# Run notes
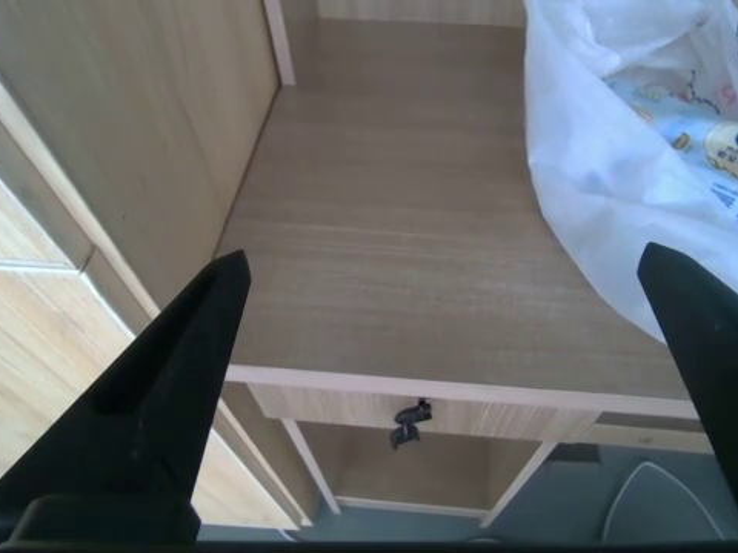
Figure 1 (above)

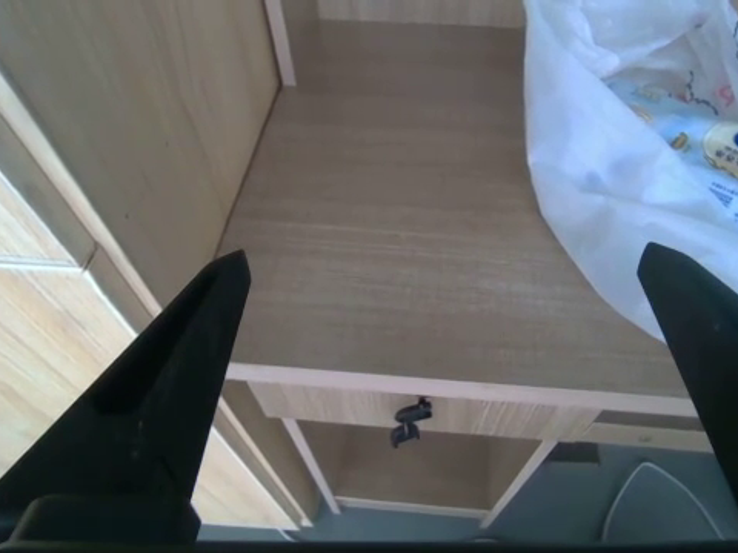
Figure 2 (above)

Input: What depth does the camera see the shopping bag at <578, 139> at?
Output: 0.339 m, roughly.
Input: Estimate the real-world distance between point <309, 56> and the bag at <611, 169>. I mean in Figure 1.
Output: My estimate is 0.380 m.
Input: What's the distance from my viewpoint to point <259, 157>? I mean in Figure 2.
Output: I'd estimate 0.484 m.
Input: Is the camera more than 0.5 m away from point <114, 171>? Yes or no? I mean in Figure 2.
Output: No
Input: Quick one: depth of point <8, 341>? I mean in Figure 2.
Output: The depth is 0.361 m.
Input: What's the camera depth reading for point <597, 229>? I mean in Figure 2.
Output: Maybe 0.348 m.
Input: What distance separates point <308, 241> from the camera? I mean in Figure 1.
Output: 0.421 m or so.
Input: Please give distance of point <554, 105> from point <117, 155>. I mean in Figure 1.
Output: Roughly 0.276 m in a straight line.
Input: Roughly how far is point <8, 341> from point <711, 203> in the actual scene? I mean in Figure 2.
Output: 0.473 m or so.
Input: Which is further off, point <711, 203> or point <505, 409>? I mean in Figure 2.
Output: Point <505, 409> is further.
